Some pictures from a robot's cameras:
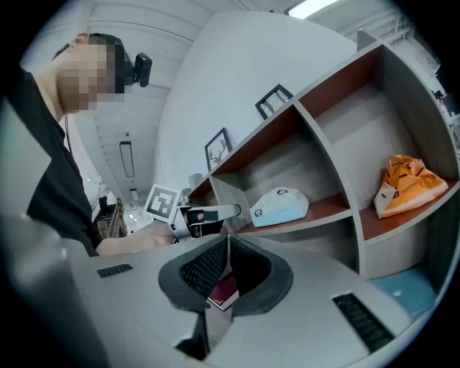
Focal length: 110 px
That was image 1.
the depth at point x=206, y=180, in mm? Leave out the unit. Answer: 394
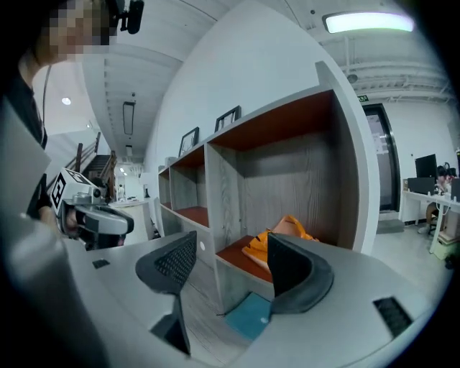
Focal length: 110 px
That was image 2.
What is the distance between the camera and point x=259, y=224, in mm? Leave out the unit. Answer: 296
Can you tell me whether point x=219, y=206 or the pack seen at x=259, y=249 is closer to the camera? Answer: pack seen at x=259, y=249
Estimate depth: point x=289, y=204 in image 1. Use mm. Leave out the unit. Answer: 207
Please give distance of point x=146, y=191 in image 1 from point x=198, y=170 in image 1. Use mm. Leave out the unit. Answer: 4394
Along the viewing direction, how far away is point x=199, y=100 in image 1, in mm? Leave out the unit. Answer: 607
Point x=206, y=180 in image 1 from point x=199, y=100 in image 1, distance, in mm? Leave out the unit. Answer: 591
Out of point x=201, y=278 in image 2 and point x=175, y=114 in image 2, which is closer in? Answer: point x=201, y=278 in image 2
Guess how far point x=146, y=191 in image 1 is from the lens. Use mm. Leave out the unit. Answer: 3695
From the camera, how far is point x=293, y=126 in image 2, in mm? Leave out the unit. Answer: 175
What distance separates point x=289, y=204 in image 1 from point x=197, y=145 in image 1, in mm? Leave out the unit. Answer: 628
